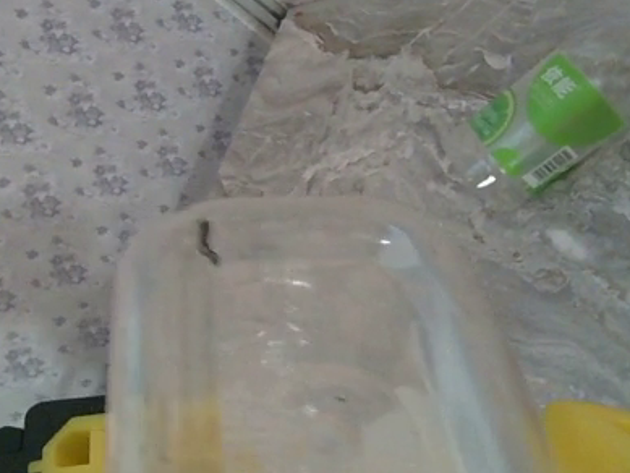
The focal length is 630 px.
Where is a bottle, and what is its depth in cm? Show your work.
Position in the image: (593, 88)
Edges: (546, 57), (605, 143)
Size in the image = √((605 - 546)² + (143 - 57)²) = 104 px
True size ≈ 6.6 cm
Depth = focal length × true size / size in the image = 630 × 6.6 / 104 = 40.0 cm
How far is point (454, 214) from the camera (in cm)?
48.4
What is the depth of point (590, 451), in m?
0.08
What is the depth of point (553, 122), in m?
0.39
